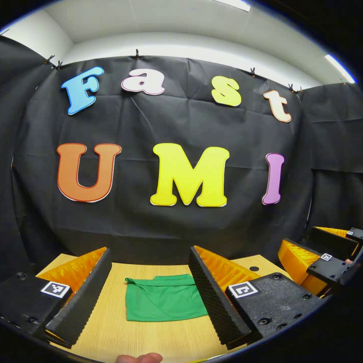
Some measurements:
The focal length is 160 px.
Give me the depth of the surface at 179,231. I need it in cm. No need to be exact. 65 cm
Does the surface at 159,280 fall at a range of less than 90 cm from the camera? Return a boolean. True
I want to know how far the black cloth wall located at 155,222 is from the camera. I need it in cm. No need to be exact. 64 cm
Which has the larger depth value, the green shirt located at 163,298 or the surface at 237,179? The surface at 237,179
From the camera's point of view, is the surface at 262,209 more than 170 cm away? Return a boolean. False
